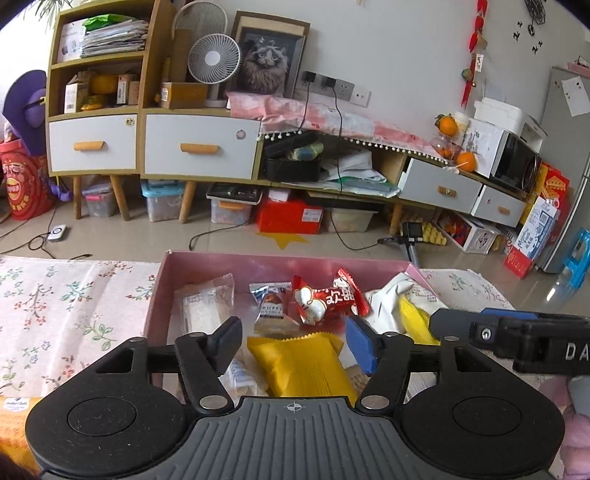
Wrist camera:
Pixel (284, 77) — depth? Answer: 92 centimetres
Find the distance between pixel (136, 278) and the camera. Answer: 24 centimetres
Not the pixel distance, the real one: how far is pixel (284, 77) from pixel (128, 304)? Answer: 103 centimetres
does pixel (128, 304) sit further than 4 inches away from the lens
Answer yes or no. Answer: yes
